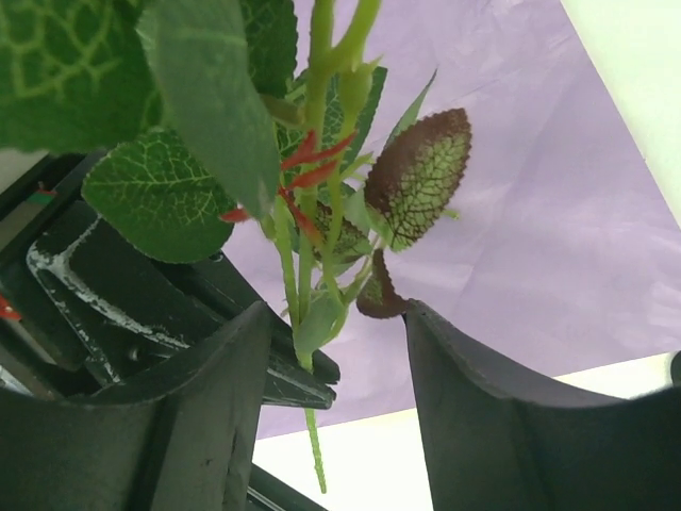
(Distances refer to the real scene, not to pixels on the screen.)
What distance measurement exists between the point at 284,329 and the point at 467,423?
0.324 ft

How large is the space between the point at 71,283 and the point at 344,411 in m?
0.347

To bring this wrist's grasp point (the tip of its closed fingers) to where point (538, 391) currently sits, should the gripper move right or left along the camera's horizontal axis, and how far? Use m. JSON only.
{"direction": "right", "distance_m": 0.035}

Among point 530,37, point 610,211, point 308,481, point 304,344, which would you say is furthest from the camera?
point 308,481

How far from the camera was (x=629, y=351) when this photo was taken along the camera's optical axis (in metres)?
0.312

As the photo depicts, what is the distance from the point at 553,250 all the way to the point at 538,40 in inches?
7.61

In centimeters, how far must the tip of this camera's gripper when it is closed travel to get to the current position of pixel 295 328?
2.2

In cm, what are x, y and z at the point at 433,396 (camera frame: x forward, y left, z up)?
(10.6, -2.3, -3.5)

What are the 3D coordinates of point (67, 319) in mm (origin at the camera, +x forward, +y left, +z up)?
(118, 79, -17)

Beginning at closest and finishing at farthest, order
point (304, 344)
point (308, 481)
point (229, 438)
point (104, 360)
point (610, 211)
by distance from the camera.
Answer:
point (229, 438) → point (104, 360) → point (304, 344) → point (610, 211) → point (308, 481)

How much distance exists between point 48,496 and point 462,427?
0.219 feet

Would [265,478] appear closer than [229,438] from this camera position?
No

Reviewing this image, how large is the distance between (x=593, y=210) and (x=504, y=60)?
0.163 metres

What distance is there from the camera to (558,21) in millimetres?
369

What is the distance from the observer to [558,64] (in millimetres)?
366

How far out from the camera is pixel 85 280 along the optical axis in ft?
0.358

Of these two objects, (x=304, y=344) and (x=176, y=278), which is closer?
(x=176, y=278)

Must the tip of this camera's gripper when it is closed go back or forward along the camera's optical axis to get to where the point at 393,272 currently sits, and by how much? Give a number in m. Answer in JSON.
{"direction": "forward", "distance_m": 0.263}

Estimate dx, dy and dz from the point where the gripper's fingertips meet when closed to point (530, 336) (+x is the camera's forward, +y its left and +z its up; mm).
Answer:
(198, -160, -46)

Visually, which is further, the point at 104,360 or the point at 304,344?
the point at 304,344

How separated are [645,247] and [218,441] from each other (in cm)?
35.2

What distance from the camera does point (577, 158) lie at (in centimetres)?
35.1

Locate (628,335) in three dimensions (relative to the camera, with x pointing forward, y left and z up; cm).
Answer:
(31.4, -21.9, -5.7)

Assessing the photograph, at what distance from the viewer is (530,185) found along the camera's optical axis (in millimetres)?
365

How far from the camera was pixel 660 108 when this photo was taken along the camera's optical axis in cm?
33.4

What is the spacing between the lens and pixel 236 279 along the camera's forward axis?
0.518ft

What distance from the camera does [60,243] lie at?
0.342ft
